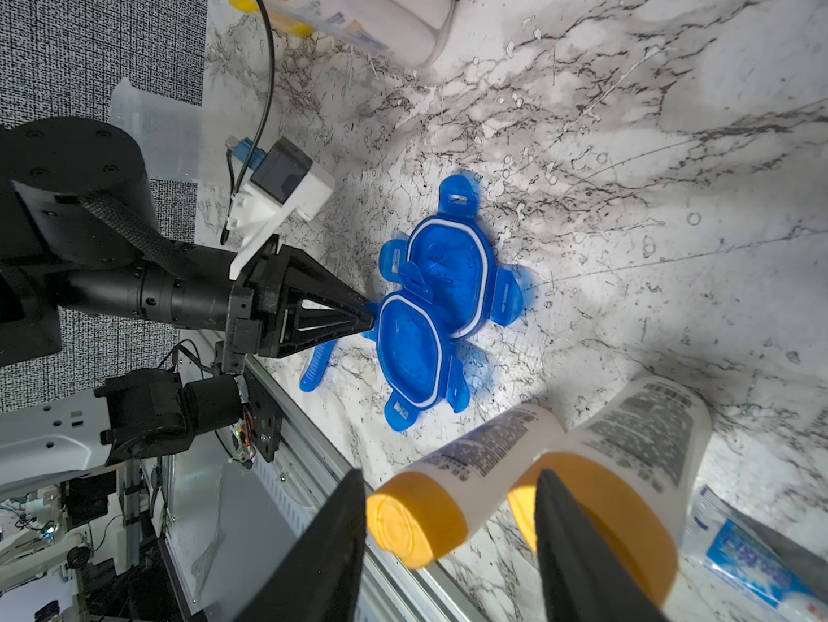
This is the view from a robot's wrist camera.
What lateral correction lines the TCP up with the white bottle near (437, 502) (cm)? -> left by 0.6cm
What is the up/down distance the TCP must travel in the tool frame to align with the white bottle near (437, 502) (cm)? -> down by 4.7cm
can u tell if the toothpaste tube is left or right of gripper -> right
With 5cm more along my pointing direction, would I still be short of the white bottle near (437, 502)? -> no
What is the forward (approach-axis) distance from the jaw tips to the toothpaste tube (cm)? -> approx. 3.8cm
